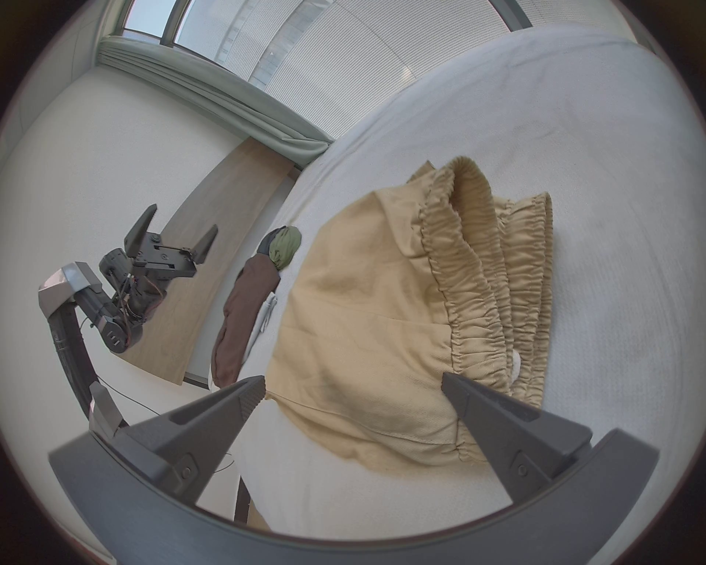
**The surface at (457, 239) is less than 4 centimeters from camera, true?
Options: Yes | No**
No

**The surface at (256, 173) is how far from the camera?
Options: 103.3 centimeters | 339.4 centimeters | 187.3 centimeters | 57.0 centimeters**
103.3 centimeters

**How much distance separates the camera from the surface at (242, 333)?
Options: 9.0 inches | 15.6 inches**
15.6 inches

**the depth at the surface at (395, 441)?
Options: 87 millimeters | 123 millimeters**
87 millimeters

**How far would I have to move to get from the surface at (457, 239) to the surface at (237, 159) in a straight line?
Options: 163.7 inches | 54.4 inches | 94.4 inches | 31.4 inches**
54.4 inches

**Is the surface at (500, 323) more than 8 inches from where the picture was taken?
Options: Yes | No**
No

